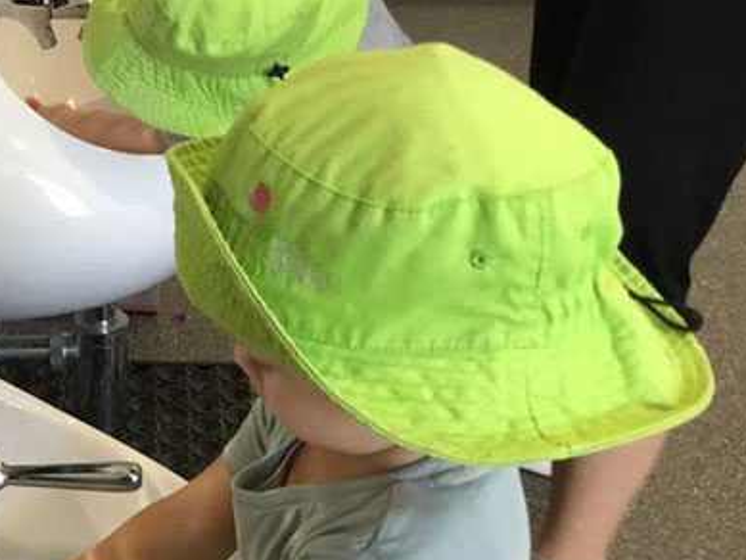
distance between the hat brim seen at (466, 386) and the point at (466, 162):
11 cm
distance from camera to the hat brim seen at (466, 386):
108 cm
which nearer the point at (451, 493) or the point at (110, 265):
the point at (451, 493)
